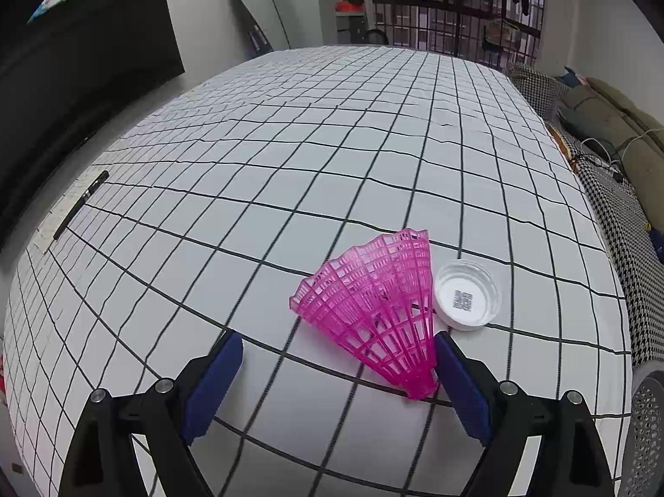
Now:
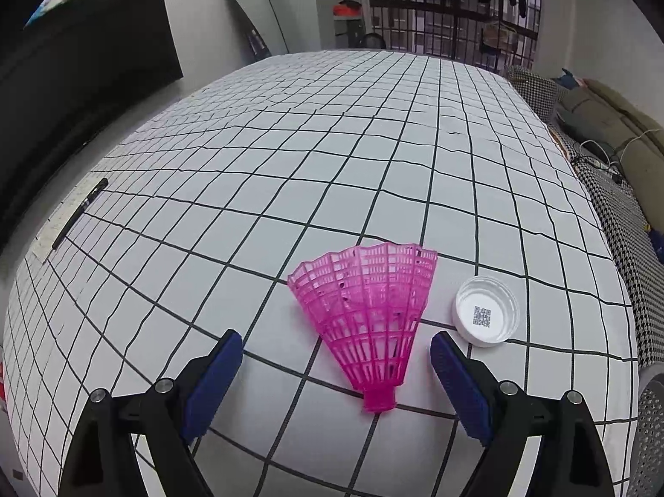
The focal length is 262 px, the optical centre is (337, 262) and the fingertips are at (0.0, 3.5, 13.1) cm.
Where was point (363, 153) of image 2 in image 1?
[353, 144]
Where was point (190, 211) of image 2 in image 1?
[185, 200]
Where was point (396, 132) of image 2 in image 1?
[387, 123]
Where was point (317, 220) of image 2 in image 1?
[303, 207]
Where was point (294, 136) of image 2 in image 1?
[288, 128]
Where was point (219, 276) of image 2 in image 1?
[209, 259]
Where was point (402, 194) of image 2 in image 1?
[389, 182]
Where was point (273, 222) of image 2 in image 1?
[262, 209]
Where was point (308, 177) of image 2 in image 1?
[298, 167]
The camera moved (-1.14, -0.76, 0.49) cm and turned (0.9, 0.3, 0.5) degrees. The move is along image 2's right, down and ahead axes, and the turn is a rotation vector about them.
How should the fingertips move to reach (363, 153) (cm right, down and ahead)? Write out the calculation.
In image 1: (353, 144)
Lens distortion: too large to triangulate
Depth by eye ~ 22.9 cm
Right of the camera ~ 2.5 cm
Down from the camera ~ -10.1 cm
Offset = (right, down, depth) - fingertips = (2.5, -10.1, 22.9) - (0.0, 3.5, 13.1) = (2.5, -13.6, 9.8) cm
Would the fingertips close on that exact spot? no
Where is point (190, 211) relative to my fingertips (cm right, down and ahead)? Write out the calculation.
In image 1: (185, 200)
Lens distortion: too large to triangulate
Depth by eye ~ 20.0 cm
Right of the camera ~ -12.8 cm
Down from the camera ~ -4.4 cm
Offset = (right, down, depth) - fingertips = (-12.8, -4.4, 20.0) - (0.0, 3.5, 13.1) = (-12.8, -7.9, 6.9) cm
Would the fingertips close on that exact spot? no
